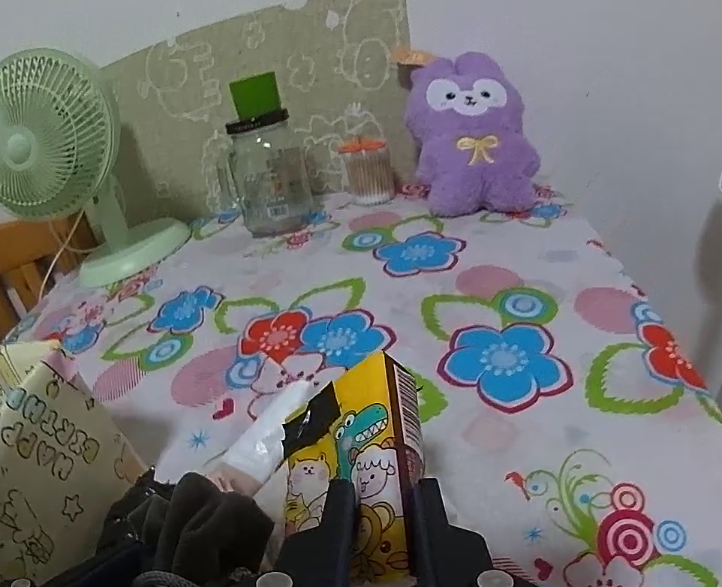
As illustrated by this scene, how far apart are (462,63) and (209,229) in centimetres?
39.8

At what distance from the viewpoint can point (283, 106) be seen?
1.970 ft

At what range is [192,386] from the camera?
306 mm

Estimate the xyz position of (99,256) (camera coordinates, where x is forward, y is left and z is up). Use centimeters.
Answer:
(57.9, 36.7, 6.7)

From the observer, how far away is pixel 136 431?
0.898 feet

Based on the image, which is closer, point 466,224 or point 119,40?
point 466,224

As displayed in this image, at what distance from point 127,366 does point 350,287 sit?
0.199 metres

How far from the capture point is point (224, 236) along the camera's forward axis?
58.0 centimetres

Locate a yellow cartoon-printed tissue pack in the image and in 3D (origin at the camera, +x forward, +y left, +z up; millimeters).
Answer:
[371,434], at (129, -3, -40)

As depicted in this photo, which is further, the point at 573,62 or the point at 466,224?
the point at 573,62

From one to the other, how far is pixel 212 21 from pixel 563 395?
0.624 meters

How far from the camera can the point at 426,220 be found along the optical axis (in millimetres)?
498

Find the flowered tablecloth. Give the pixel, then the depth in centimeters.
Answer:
(506, 449), 21.3 centimeters

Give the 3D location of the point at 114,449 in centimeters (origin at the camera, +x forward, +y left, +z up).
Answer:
(21.0, 13.2, -7.7)

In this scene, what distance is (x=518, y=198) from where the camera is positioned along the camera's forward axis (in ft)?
1.561

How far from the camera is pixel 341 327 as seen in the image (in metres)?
0.336

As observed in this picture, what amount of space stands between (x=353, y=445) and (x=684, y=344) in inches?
32.93

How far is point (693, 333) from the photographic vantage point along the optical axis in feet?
2.277

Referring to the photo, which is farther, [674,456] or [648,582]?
[674,456]
